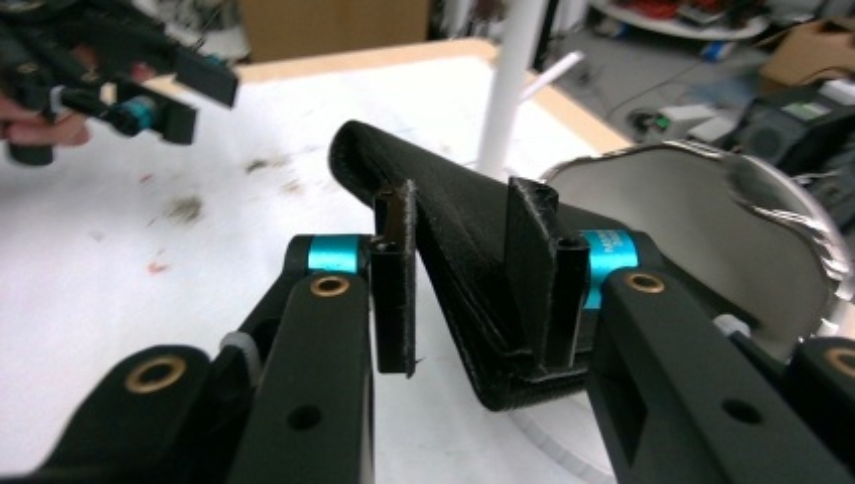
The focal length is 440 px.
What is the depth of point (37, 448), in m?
0.193
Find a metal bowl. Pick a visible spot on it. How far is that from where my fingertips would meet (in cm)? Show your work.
Where the fingertips would meet: pixel (461, 267), depth ≈ 11.2 cm
Metal bowl: pixel (696, 232), depth ≈ 22.5 cm
Ahead = object depth − fingertip depth = 22.5 − 11.2 = 11.3 cm
Right of the fingertips ≈ 13.0 cm
Down from the fingertips ≈ -1.1 cm
Distance = √(ahead² + right² + down²) = √(11.3² + 13.0² + (-1.1)²) = 17.3 cm
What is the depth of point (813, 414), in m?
0.058
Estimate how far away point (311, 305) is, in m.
0.069
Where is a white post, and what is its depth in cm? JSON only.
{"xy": [515, 81], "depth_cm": 26.7}
